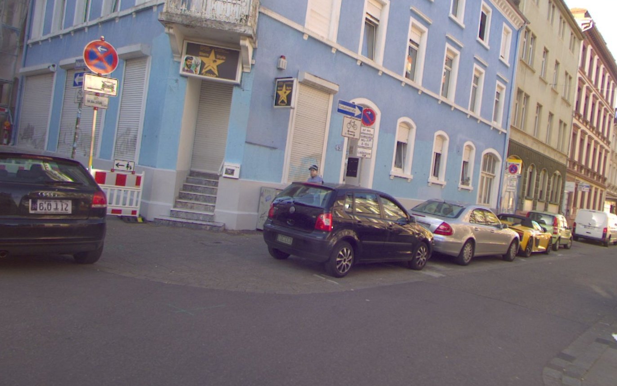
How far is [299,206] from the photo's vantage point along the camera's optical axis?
23.8 ft

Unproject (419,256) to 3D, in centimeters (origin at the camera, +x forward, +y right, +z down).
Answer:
(878, 222, 123)

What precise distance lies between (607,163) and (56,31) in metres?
48.0

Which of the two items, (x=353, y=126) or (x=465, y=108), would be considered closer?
(x=353, y=126)

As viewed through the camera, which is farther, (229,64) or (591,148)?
(591,148)

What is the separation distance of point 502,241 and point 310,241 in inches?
276

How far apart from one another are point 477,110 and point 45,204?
1848 cm

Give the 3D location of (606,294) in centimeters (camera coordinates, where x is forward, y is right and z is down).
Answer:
(907, 640, 209)

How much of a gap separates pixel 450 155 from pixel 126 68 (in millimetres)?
12459

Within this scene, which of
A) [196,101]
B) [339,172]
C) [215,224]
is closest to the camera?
[215,224]

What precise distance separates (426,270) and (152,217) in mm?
6318

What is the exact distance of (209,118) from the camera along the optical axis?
11859mm

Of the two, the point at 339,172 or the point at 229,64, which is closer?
the point at 229,64

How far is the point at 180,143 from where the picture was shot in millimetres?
10818

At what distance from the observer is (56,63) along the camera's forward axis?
52.7ft

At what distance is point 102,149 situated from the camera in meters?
12.8

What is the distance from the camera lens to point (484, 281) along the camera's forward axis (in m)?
8.83

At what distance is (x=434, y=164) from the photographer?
17.8 metres

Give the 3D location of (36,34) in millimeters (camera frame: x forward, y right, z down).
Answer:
(18246, -10578, -5994)

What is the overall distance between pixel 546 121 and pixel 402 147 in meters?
16.3

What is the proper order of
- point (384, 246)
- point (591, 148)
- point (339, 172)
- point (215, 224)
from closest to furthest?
point (384, 246), point (215, 224), point (339, 172), point (591, 148)

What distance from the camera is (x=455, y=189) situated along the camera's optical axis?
61.8 feet

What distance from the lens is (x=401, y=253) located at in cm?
825
